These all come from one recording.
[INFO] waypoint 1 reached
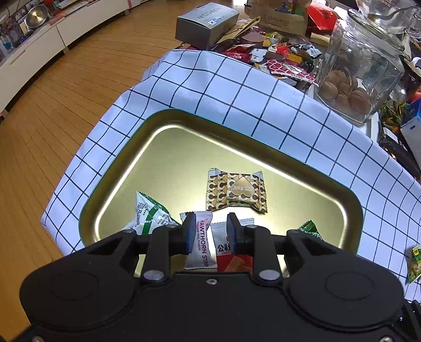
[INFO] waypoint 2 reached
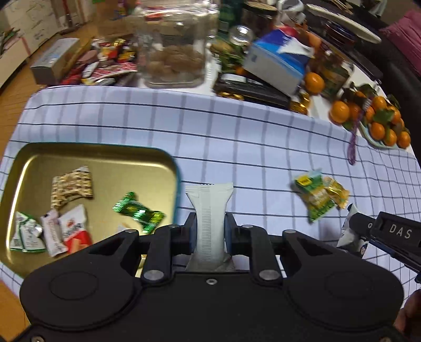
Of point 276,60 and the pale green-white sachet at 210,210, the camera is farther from point 276,60.
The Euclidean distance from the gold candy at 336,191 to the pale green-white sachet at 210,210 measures 217mm.
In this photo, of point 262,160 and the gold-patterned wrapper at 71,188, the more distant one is point 262,160.
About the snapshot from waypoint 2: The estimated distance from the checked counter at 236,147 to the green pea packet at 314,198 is 131mm.
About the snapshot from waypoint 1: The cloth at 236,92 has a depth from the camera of 246mm.
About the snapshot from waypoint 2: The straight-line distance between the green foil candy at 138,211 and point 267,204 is 162mm.
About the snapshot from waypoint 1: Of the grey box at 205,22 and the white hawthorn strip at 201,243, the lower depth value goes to the white hawthorn strip.
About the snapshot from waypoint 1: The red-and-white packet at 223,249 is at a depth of 199mm.
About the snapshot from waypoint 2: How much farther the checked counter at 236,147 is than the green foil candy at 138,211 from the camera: 65mm.
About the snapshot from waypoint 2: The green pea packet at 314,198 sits 230mm from the camera.
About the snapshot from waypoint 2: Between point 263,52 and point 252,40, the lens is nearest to point 263,52.
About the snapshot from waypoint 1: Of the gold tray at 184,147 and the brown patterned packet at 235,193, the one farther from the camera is the gold tray.
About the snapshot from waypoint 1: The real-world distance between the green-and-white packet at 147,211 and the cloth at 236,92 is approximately 186mm.
